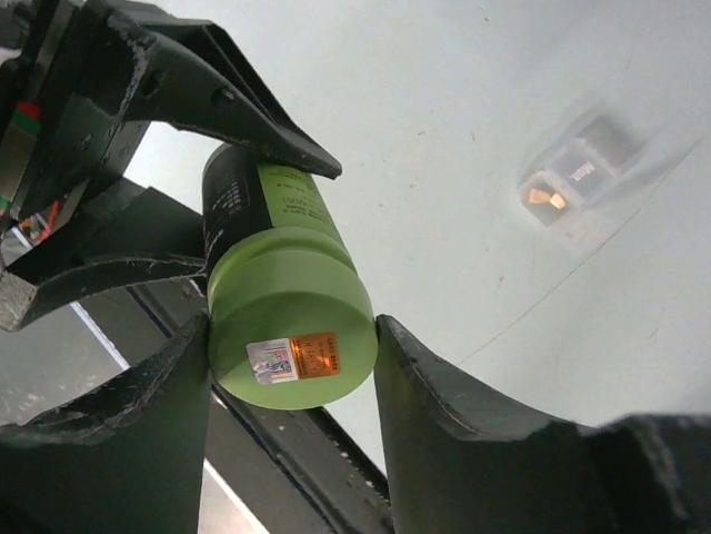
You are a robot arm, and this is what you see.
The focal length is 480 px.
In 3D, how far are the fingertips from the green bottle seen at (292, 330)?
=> 22 millimeters
